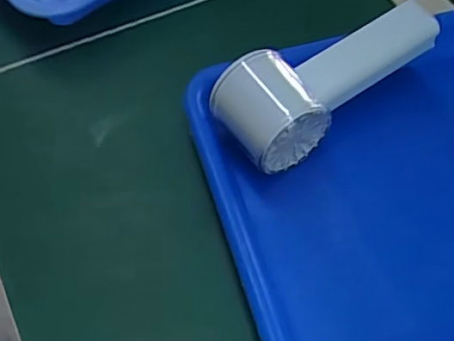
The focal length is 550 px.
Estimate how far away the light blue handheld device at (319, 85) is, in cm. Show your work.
Endpoints: (243, 148), (413, 1)
Physical size ~ 15.0 cm
Apparent size = sqrt((413 - 243)**2 + (148 - 1)**2) = 225 px
Distance from the camera = focal length * physical size / apparent size = 550 * 15.0 / 225 = 36.7 cm
